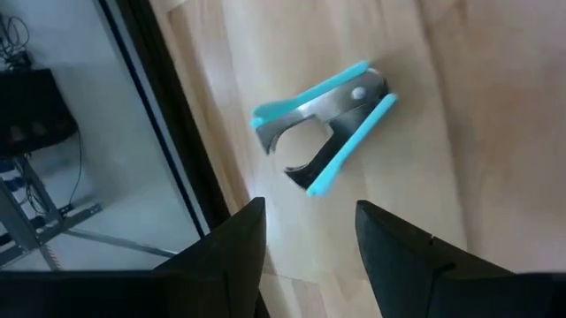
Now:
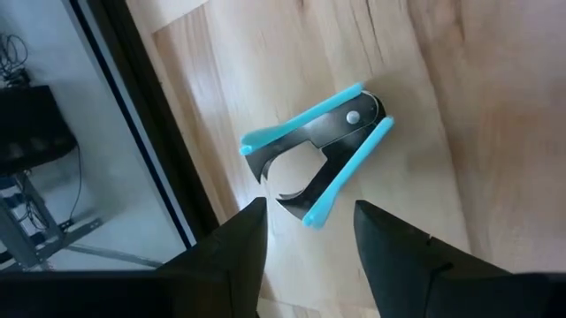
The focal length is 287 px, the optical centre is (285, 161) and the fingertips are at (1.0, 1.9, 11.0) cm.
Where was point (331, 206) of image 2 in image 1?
[333, 178]
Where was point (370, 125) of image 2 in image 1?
[375, 101]
